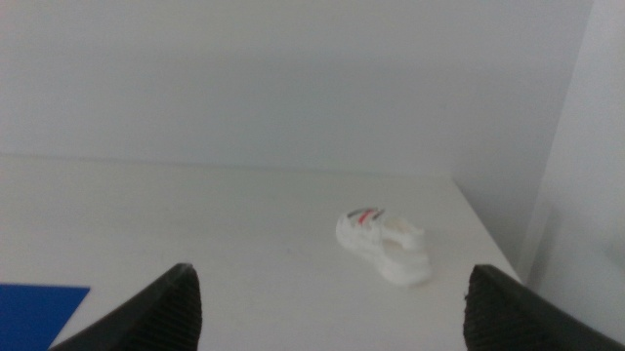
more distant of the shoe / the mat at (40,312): The shoe.
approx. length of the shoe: 10.7 centimeters.
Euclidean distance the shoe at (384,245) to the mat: 30.6 centimeters.
